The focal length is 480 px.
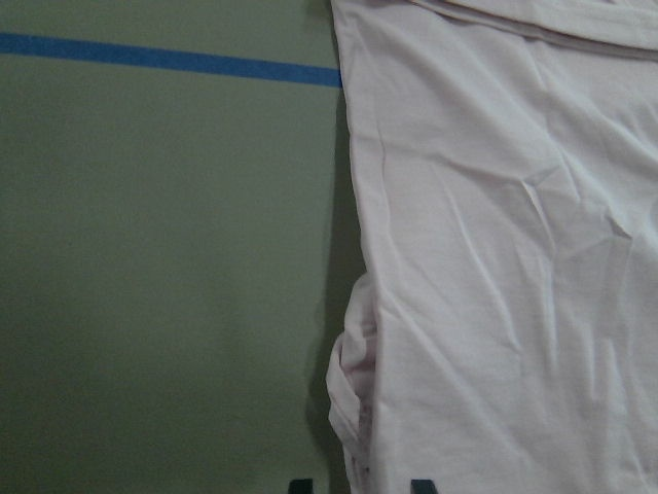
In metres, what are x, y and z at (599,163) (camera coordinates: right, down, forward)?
(0.139, -0.045, 0.245)

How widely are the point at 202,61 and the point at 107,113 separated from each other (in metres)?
0.048

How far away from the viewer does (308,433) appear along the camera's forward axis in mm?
186

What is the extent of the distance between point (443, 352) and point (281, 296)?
2.88 inches

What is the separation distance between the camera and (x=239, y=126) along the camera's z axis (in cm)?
21.3

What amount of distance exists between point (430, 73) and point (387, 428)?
168 mm

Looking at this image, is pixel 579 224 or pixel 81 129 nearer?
pixel 81 129

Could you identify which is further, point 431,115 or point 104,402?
point 431,115

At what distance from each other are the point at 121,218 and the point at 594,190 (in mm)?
222

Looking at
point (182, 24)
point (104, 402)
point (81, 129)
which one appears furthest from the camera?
point (182, 24)

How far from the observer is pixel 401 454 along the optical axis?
191mm

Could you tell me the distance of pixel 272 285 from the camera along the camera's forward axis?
19.8 centimetres

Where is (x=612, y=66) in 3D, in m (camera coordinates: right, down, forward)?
(0.158, -0.102, 0.265)

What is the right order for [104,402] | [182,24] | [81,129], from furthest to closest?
[182,24] > [81,129] > [104,402]

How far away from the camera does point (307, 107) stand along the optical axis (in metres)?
0.222

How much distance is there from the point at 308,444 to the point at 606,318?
0.488 feet

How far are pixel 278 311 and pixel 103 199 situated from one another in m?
0.084

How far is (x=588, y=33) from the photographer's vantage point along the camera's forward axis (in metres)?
0.266

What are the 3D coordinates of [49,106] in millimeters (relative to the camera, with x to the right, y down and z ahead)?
(-116, -60, 198)

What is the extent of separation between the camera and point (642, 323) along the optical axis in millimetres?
226

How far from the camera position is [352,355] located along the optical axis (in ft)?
0.621

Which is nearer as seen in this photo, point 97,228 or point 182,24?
point 97,228

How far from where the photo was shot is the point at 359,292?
200 mm
